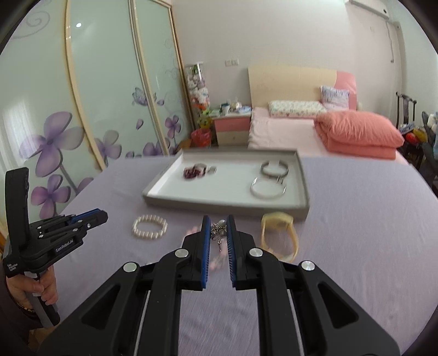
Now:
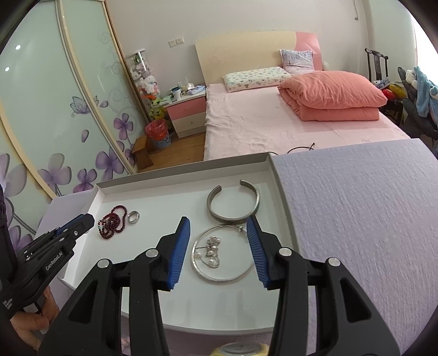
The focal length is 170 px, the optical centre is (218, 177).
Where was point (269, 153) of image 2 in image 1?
[297, 151]
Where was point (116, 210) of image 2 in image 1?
[197, 165]
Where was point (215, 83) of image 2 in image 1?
[261, 107]
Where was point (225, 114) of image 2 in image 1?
[266, 135]
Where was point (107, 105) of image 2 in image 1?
[163, 104]
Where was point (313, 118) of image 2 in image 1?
[337, 150]
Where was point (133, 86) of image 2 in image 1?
[187, 94]
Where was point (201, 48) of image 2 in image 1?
[252, 72]
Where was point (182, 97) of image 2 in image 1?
[230, 113]
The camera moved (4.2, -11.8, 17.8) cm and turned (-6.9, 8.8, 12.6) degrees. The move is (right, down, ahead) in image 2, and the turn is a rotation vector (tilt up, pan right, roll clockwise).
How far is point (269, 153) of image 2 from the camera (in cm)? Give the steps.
In image 1: (297, 151)
Lens distortion: too large to triangulate
Depth ~ 21.9 cm
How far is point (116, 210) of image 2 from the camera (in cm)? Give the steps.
In image 1: (197, 165)
Lens distortion: too large to triangulate
Depth ~ 25.4 cm
